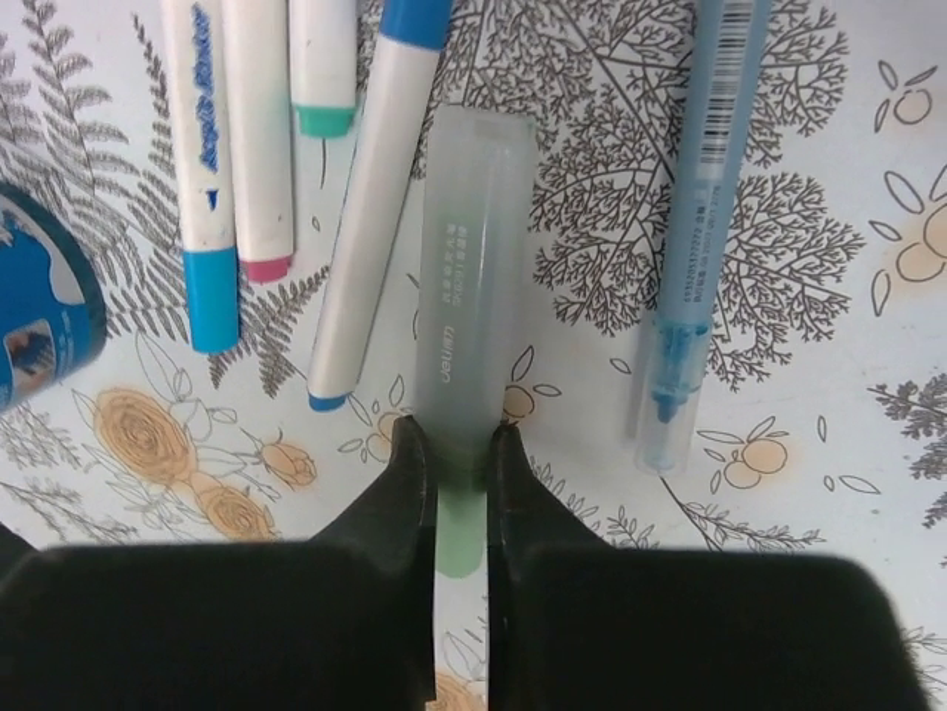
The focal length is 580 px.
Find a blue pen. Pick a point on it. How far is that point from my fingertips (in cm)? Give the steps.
Where the fingertips would meet: at (468, 437), depth ≈ 14.9 cm
Blue pen: at (731, 25), depth ≈ 9.6 cm
Ahead = object depth - fingertip depth = 9.6 - 14.9 = -5.3 cm
Right of the fingertips ≈ 4.5 cm
Down from the fingertips ≈ -7.5 cm
Distance = sqrt(ahead^2 + right^2 + down^2) = sqrt((-5.3)^2 + 4.5^2 + (-7.5)^2) = 10.2 cm
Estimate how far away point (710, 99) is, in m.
0.101
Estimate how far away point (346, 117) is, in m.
0.120
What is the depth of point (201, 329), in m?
0.152
